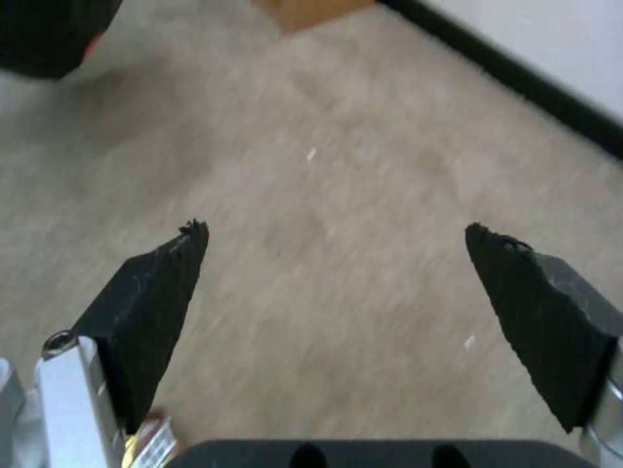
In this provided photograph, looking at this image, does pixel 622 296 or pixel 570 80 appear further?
pixel 570 80

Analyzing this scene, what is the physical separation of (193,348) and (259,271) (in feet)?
0.310

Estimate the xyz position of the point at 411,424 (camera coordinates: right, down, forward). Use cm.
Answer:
(9.5, 13.5, 30.1)

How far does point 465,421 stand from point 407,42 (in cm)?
64.9

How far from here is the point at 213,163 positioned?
17.49 inches

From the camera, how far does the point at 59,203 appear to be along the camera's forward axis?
0.371 meters

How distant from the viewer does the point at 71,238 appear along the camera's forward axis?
34.9cm

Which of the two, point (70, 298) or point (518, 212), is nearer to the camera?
point (70, 298)

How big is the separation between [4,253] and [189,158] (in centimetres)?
21.0

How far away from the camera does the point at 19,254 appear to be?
13.03 inches

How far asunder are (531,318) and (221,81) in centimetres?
55.9

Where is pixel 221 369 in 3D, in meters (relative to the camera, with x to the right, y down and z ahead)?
(-0.087, 0.095, 0.302)

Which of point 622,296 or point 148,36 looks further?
point 148,36

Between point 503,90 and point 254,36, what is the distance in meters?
0.540

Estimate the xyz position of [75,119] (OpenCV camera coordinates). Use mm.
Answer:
(-340, -126, 448)

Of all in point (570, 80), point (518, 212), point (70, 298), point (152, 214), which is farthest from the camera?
point (570, 80)

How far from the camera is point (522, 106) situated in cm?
65.7

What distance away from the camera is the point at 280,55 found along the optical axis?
626 millimetres

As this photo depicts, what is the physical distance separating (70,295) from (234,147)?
0.807 ft

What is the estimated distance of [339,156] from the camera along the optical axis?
490mm

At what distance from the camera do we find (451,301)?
0.380 meters

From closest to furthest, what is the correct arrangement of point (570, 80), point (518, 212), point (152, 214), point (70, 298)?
point (70, 298), point (152, 214), point (518, 212), point (570, 80)

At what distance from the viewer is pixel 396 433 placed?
0.295m
